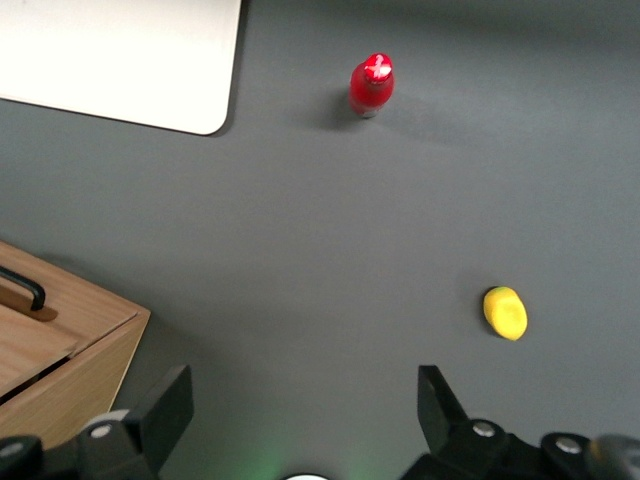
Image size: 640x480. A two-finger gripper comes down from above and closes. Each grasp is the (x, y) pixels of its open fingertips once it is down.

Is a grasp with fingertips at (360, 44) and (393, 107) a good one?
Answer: Yes

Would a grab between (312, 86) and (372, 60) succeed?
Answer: No

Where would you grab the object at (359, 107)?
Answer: [[344, 89], [406, 68]]

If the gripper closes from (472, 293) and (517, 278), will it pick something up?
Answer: No

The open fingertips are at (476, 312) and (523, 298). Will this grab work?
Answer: Yes

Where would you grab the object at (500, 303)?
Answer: [[471, 312], [528, 299]]

